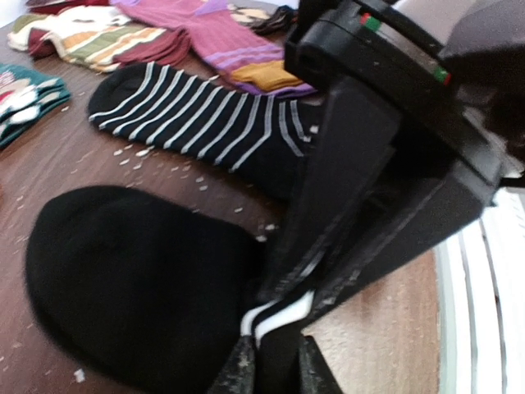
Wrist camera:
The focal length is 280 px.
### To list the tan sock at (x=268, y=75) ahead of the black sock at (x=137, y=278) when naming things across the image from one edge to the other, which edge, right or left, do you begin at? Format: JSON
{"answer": "right"}

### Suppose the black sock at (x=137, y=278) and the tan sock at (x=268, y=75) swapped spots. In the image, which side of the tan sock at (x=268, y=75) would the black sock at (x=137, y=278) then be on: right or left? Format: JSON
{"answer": "right"}

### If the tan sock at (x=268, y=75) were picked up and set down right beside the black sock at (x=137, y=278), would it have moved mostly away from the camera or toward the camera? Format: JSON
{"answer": "toward the camera"}

